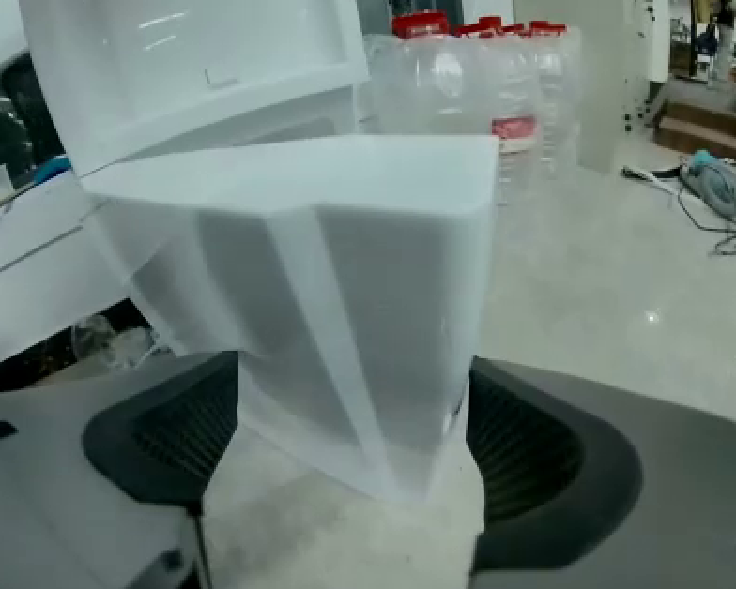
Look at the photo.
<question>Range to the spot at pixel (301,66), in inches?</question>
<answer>8.6</answer>
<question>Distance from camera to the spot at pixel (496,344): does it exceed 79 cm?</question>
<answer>no</answer>
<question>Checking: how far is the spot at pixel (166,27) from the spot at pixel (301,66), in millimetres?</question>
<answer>135</answer>
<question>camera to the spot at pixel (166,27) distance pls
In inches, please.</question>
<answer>5.3</answer>
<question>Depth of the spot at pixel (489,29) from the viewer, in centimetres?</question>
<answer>48.4</answer>
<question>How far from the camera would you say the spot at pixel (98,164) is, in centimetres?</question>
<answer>14.8</answer>
